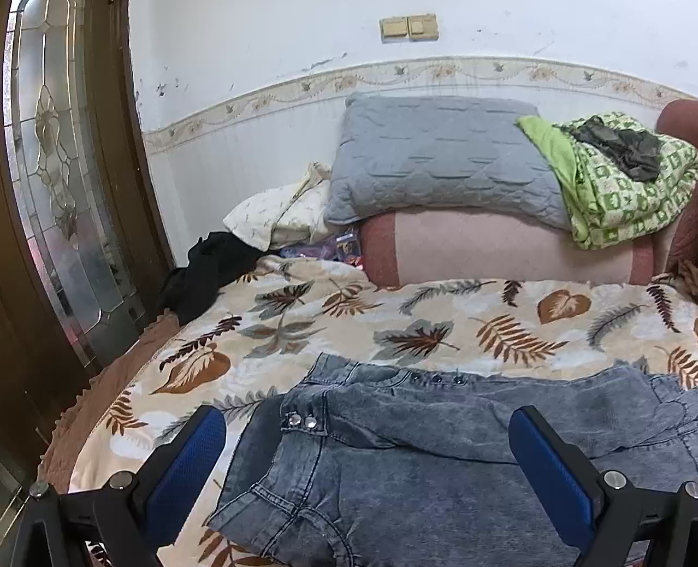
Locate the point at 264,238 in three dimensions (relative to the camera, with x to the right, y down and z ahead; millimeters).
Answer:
(-225, -121, 865)

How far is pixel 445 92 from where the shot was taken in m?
0.856

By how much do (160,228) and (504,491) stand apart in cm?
139.0

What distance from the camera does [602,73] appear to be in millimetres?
661

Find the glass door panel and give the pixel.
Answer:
(53, 155)

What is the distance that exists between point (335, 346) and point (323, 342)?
0.028 m

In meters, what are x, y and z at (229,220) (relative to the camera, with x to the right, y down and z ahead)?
(-0.346, -0.186, 0.915)

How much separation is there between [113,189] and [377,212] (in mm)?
966

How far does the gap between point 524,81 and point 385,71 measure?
1.374 ft

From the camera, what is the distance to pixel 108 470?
13.95 inches

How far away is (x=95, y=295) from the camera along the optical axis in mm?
917

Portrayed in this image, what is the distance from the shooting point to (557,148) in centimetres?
62.3

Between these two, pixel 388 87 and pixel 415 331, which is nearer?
pixel 415 331

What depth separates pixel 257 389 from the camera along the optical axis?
0.506 meters

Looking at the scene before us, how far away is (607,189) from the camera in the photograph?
530mm

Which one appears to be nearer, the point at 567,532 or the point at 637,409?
the point at 567,532

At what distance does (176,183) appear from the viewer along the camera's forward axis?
1.220 metres

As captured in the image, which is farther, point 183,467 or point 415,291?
point 415,291
